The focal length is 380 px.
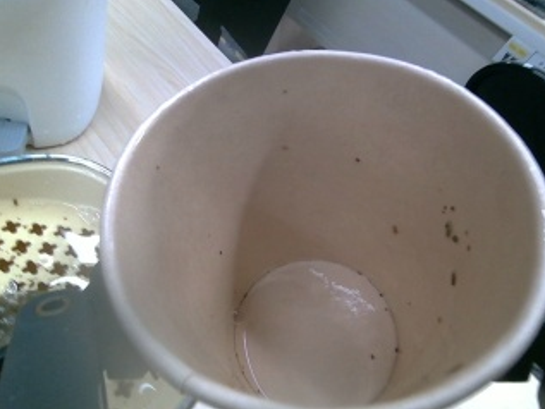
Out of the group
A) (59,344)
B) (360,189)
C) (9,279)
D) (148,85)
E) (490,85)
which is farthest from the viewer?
(490,85)

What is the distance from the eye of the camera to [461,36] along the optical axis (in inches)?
51.19

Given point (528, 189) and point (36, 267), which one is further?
point (36, 267)

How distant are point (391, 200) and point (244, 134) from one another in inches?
1.92

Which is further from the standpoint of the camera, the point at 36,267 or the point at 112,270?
the point at 36,267

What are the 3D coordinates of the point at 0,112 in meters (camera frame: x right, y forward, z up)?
(-0.221, 0.298, 0.075)

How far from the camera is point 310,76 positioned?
9.7cm

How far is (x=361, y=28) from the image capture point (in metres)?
1.562

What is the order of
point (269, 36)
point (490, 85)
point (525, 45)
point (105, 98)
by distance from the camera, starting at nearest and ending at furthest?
1. point (105, 98)
2. point (490, 85)
3. point (525, 45)
4. point (269, 36)

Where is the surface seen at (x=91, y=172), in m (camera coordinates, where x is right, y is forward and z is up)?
(-0.090, 0.184, 0.016)

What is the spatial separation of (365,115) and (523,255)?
52 mm

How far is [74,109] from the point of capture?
323mm

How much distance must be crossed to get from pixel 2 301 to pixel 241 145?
0.129 m

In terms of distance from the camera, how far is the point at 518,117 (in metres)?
0.734

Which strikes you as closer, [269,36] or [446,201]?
[446,201]

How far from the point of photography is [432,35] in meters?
1.372

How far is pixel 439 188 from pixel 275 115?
0.048 metres

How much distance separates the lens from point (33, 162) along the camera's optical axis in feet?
0.573

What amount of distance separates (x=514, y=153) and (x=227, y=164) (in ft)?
0.229

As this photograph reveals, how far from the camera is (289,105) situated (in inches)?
4.09

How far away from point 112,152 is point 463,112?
0.341m

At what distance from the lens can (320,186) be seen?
0.131 metres

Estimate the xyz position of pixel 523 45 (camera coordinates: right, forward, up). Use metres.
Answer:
(0.785, 1.169, 0.498)
